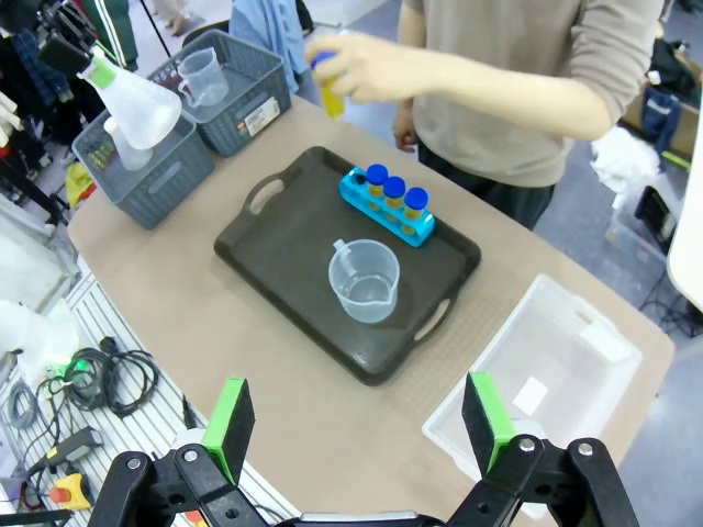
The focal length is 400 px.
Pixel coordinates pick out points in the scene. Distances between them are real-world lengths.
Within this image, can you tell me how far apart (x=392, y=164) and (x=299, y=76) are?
1466mm

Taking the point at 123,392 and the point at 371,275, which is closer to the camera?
the point at 371,275

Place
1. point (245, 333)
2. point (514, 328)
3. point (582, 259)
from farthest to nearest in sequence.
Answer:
1. point (582, 259)
2. point (245, 333)
3. point (514, 328)

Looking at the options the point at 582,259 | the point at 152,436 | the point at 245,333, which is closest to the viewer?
the point at 245,333

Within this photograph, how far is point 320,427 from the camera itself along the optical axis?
57.2 cm

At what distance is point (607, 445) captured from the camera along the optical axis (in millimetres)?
497

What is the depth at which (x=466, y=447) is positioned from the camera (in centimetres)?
53.6

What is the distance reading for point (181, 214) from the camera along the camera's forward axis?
0.760 metres

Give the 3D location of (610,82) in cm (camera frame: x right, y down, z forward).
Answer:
(33.3, -24.3, 39.6)

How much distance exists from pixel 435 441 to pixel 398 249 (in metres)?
0.318

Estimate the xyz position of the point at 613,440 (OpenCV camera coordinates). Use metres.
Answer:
(0.416, 0.270, 0.497)

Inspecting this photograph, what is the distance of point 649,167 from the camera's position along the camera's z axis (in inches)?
64.26

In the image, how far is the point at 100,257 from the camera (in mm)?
748

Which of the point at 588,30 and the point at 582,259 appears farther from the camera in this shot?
the point at 582,259

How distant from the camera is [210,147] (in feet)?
2.660

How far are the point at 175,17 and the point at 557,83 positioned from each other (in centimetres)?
342.1

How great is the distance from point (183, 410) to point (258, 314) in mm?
284

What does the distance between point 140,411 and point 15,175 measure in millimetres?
1757

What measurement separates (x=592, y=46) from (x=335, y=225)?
0.507 metres

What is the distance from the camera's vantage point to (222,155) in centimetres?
78.6

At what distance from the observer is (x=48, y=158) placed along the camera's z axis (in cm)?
219.1

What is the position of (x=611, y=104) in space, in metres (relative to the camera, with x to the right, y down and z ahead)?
(0.340, -0.219, 0.413)
